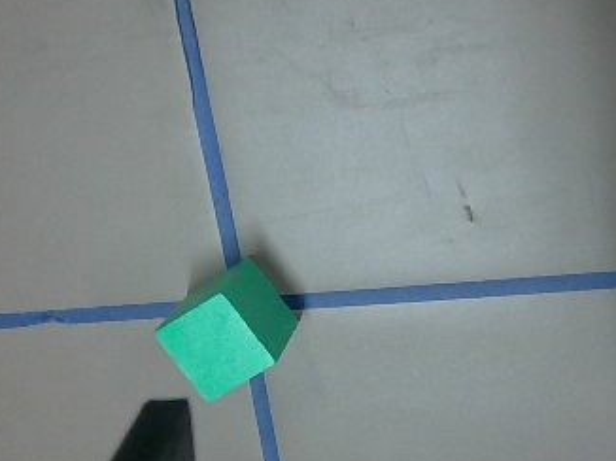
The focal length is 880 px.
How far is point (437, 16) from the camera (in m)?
0.446
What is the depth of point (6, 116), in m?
0.499
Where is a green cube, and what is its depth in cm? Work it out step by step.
Location: (231, 329)
Edge pixels: (180, 367), (278, 294)
Apparent span = √((278 − 180)² + (367 − 294)²) = 122 px
Actual span ≈ 6.6 cm
Distance = focal length × actual span ÷ apparent span = 880 × 6.6 ÷ 122 = 47.6 cm
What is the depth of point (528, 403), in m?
0.504
